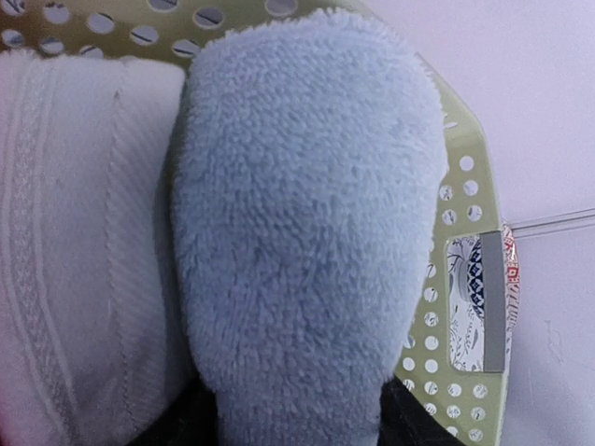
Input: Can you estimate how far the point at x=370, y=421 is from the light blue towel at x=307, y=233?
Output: 0.046m
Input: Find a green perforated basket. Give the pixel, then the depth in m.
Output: x=460, y=233, 0.165m
